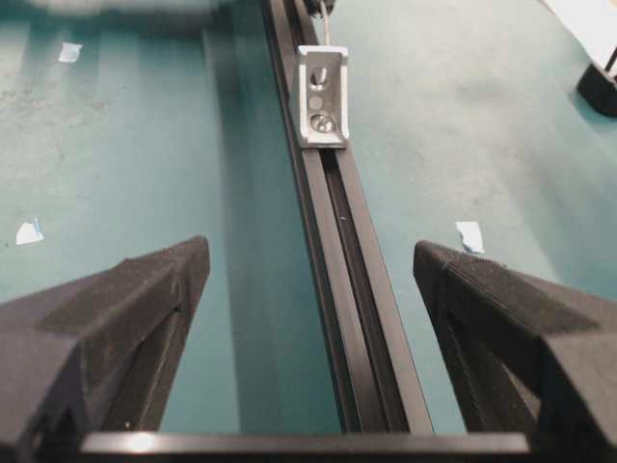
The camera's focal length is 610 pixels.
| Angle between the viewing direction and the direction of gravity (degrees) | 44 degrees |
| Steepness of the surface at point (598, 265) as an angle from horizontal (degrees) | 0 degrees |
